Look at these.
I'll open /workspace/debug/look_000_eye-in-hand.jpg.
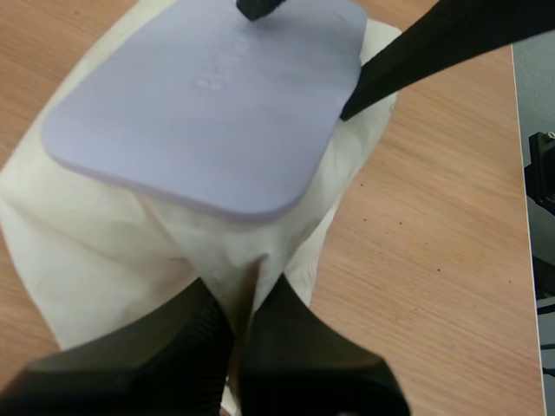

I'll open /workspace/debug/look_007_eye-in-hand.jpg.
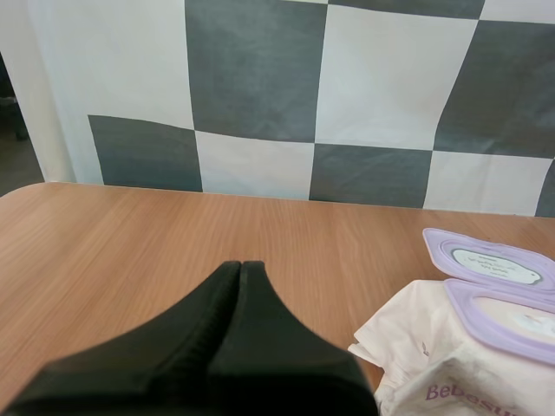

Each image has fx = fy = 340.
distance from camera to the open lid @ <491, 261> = 26.5 cm.
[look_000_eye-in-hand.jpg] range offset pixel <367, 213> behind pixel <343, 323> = 3.6 cm.
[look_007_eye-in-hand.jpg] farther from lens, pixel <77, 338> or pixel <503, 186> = Pixel <503, 186>.
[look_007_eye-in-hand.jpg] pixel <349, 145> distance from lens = 42.9 cm.
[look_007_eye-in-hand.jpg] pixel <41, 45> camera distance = 39.4 cm.
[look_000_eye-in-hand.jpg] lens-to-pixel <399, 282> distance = 18.2 cm.
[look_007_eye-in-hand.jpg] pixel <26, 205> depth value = 40.9 cm.
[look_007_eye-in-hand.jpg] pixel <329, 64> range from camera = 39.0 cm.
